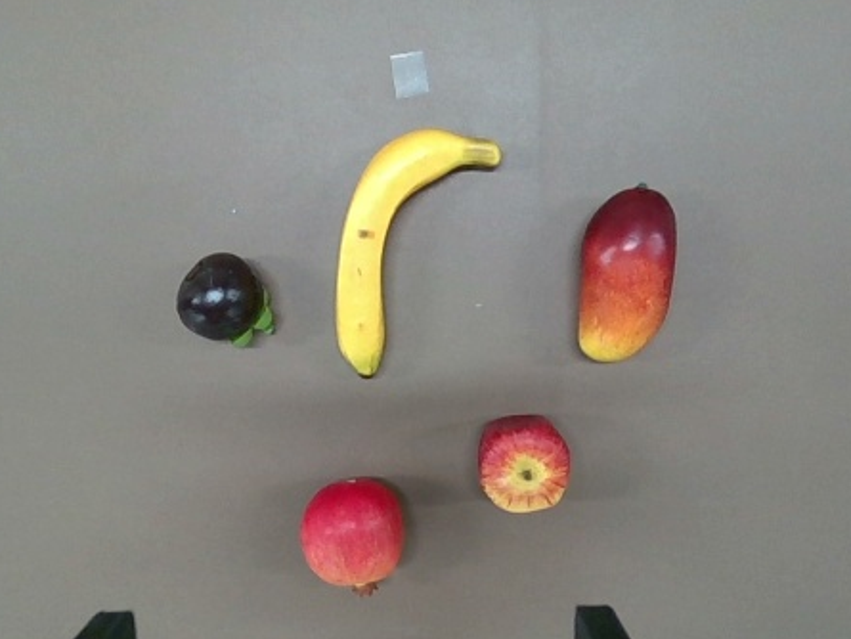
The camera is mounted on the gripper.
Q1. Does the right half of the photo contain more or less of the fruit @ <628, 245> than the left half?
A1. more

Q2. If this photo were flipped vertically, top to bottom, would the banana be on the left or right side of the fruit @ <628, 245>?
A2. left

